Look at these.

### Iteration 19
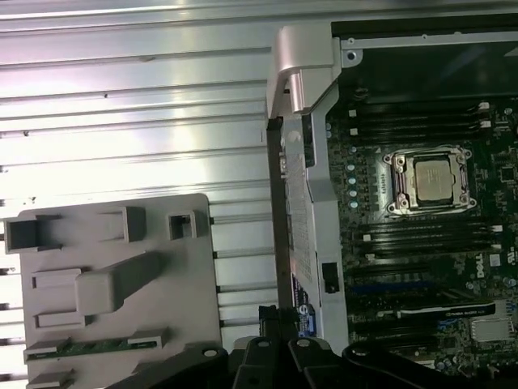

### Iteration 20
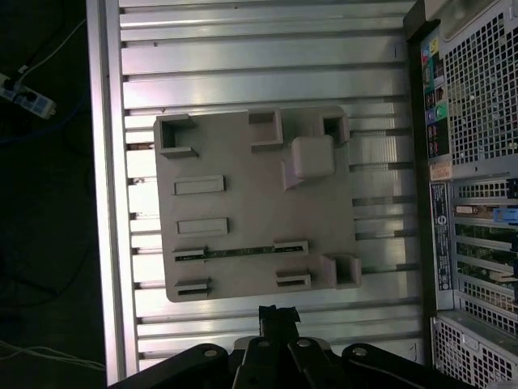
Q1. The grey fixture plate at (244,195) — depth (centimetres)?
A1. 36 centimetres

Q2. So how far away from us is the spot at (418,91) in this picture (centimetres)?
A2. 36 centimetres

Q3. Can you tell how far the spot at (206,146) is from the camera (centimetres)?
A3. 36 centimetres

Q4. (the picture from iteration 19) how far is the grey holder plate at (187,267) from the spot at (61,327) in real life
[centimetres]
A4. 15 centimetres

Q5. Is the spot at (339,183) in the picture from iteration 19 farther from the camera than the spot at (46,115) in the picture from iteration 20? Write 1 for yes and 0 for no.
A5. 0

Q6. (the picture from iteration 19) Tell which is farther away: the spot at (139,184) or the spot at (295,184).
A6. The spot at (139,184)

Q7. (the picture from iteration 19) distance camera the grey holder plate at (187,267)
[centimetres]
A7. 36 centimetres

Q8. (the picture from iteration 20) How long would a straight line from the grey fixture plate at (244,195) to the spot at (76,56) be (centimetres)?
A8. 119 centimetres

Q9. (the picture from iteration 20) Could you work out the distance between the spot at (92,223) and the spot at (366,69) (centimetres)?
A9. 111 centimetres

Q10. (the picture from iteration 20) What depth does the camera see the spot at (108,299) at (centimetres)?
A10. 36 centimetres

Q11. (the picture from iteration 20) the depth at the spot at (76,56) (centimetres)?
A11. 119 centimetres

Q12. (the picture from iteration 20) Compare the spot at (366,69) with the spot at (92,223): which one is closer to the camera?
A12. The spot at (366,69)

